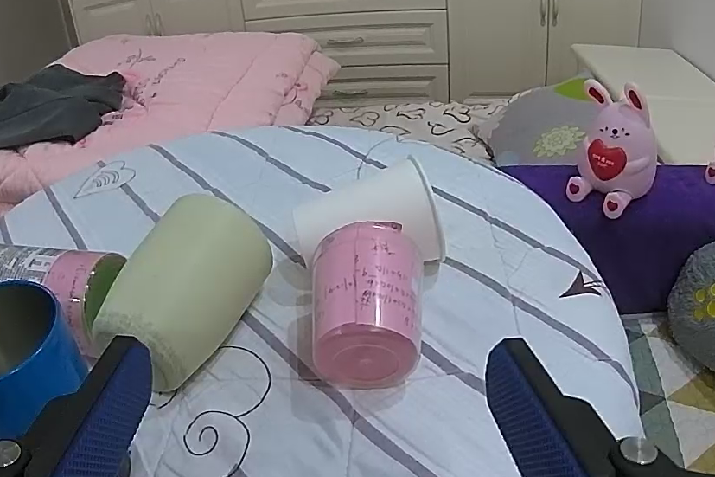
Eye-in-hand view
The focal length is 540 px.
> If this photo were flipped horizontally, which side would the purple cushion located at (x=640, y=253) be on, right or left?
Left.
> If the picture were mirrored top-to-bottom, would the small pink cup located at (x=367, y=268) then sit nearer the top edge than the white paper cup located at (x=400, y=194)?
Yes.
